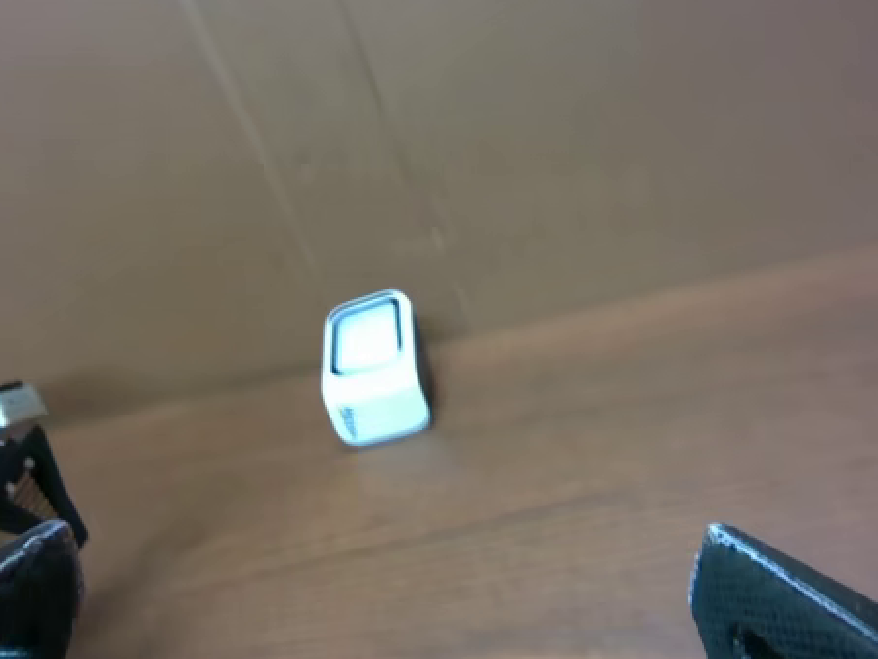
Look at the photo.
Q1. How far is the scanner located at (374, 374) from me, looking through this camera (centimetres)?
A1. 56.2 centimetres

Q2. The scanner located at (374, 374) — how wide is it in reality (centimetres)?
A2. 9.5 centimetres

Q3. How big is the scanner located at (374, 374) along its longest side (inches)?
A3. 5.8 inches

